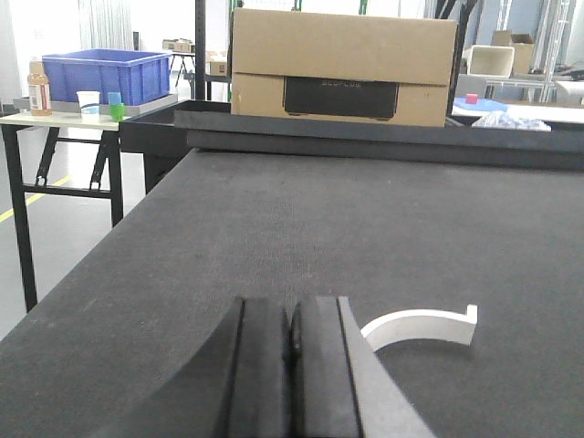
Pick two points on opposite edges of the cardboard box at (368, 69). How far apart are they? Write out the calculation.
Actual size ≈ 45.6 cm
Endpoints: (232, 61), (451, 74)
Size in the image = sqrt((451 - 232)^2 + (74 - 61)^2) = 219 px
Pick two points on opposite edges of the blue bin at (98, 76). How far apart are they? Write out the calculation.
Actual size ≈ 42.6 cm
Endpoints: (46, 74), (168, 79)
Size in the image = sqrt((168 - 46)^2 + (79 - 74)^2) = 122 px
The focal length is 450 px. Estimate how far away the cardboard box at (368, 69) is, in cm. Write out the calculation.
Distance from the camera = focal length * actual size / size in the image = 450 * 45.6 / 219 = 93.7 cm
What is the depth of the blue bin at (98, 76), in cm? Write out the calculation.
Distance from the camera = focal length * actual size / size in the image = 450 * 42.6 / 122 = 157.1 cm
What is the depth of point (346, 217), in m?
0.642
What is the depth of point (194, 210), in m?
0.639
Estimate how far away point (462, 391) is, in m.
0.332
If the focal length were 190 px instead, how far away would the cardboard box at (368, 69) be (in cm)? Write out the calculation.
Distance from the camera = focal length * actual size / size in the image = 190 * 45.6 / 219 = 39.6 cm
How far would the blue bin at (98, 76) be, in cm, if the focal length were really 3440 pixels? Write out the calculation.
Distance from the camera = focal length * actual size / size in the image = 3440 * 42.6 / 122 = 1201.2 cm
